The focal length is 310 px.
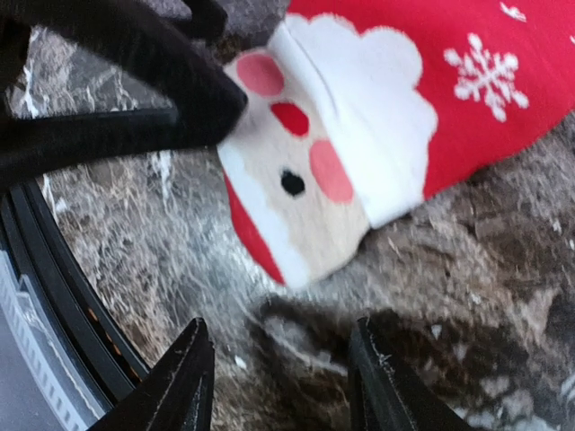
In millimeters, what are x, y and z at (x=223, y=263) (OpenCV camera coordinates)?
(-21, 18, 113)

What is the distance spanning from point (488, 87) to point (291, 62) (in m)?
0.06

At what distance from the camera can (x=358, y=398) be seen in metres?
0.07

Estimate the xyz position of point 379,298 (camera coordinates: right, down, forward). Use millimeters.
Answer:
(32, 26, 92)

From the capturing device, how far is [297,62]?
8.7 centimetres

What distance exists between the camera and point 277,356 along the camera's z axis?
102mm

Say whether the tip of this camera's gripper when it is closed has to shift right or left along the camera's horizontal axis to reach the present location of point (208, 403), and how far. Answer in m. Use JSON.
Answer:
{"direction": "left", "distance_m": 0.019}

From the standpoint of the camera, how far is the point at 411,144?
0.07m

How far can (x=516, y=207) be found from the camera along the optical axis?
0.08m

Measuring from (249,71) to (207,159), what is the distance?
4.0cm

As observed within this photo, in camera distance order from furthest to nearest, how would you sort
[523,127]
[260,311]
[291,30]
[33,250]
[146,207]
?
[33,250] > [146,207] > [260,311] > [291,30] > [523,127]

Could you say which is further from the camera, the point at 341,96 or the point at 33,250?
the point at 33,250

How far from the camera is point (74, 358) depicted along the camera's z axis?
145 millimetres

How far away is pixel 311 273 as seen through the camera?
8.4cm

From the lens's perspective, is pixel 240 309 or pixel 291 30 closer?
pixel 291 30

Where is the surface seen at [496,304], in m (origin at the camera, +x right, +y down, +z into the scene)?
(0.068, 0.028, 0.078)

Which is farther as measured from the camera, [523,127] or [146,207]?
[146,207]

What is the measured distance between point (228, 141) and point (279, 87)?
24mm

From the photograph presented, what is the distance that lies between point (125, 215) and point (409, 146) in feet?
0.41

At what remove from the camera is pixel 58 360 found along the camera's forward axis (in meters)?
0.15

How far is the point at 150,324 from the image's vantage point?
12.4 cm

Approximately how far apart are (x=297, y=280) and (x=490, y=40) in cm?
8.8

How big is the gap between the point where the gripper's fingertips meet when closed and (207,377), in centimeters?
2.5

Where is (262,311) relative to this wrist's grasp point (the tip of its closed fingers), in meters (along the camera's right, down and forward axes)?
(-0.007, 0.004, 0.025)

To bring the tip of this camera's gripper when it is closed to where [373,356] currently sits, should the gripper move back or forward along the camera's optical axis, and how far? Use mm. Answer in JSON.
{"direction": "back", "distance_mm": 23}

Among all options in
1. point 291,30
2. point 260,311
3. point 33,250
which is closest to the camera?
point 291,30
